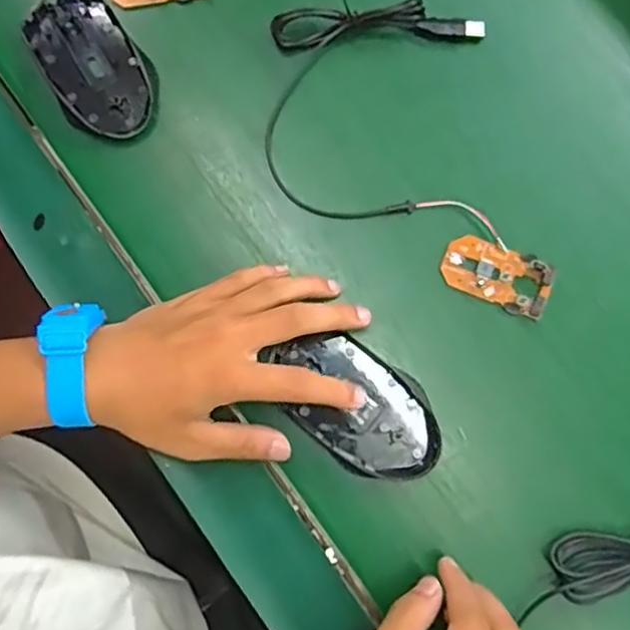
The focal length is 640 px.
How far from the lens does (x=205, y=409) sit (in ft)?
1.19

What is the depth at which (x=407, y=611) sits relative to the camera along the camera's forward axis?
344mm

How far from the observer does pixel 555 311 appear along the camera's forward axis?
0.41m

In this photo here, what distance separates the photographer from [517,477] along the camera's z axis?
0.39 meters

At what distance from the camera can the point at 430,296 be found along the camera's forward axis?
41.0cm

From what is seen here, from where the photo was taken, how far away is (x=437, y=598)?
0.35 m

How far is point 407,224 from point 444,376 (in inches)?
3.96

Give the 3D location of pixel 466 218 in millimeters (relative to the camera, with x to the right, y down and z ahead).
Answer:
(98, -63, 410)

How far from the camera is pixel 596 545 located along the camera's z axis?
380mm

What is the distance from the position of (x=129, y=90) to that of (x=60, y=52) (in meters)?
0.06

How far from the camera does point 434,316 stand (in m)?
0.41

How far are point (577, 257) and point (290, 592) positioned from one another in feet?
0.92

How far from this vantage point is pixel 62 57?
17.22 inches

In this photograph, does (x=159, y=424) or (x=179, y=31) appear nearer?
(x=159, y=424)

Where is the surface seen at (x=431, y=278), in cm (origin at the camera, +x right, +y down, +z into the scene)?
(7.5, -2.4, 41.0)

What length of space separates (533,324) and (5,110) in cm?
38.0

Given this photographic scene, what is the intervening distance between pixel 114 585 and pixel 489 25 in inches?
17.63

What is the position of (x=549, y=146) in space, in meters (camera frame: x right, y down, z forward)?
(0.158, -0.114, 0.426)

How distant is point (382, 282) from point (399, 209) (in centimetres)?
4.9

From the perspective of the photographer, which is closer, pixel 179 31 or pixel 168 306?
pixel 168 306

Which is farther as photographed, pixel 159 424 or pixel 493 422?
pixel 493 422
